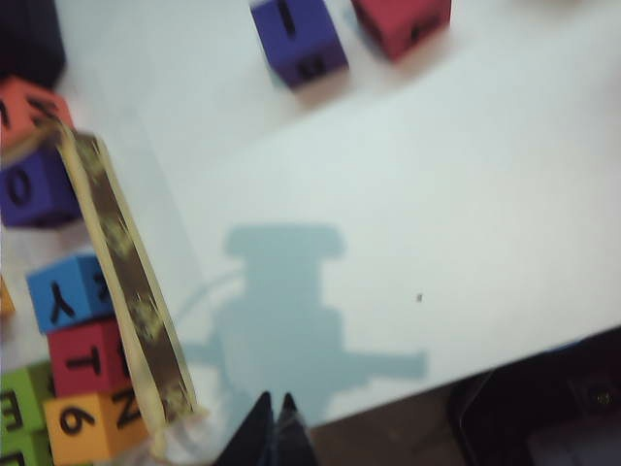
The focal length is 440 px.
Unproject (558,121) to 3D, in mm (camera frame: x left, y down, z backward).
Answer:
(-165, -77, -305)

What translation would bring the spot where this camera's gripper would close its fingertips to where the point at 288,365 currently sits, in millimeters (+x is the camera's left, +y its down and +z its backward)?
(14, 64, -247)

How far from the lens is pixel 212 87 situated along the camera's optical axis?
37.2 cm

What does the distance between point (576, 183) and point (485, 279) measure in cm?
8.8

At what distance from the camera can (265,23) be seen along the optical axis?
1.018ft

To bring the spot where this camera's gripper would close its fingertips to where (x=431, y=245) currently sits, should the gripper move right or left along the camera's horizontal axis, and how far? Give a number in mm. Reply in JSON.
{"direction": "right", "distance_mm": 91}

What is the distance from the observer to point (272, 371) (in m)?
0.345

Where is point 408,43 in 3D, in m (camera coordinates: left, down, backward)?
(-0.064, -0.137, -0.316)

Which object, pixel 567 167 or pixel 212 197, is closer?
pixel 567 167

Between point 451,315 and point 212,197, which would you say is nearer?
point 451,315

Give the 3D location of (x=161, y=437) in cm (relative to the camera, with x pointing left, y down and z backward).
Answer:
(11.0, 14.3, -31.1)

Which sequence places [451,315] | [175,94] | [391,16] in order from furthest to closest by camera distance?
1. [175,94]
2. [451,315]
3. [391,16]

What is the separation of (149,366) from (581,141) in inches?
13.43

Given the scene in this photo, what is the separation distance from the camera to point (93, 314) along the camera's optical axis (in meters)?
0.328

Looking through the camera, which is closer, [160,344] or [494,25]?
[494,25]

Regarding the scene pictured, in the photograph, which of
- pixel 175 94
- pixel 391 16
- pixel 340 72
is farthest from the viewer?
pixel 175 94

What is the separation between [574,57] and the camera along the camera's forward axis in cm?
30.5

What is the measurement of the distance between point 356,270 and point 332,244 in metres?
0.027

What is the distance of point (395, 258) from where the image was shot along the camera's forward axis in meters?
0.326

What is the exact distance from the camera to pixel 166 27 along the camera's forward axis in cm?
38.7

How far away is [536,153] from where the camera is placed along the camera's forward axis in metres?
0.307

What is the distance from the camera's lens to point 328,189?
0.342 metres

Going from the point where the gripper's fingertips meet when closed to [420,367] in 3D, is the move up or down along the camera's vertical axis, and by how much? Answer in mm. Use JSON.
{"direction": "down", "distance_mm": 58}

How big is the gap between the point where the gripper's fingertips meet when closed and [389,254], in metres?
0.241

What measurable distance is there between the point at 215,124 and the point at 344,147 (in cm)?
11.3

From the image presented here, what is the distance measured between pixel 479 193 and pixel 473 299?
75mm

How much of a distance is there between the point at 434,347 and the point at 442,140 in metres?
0.150
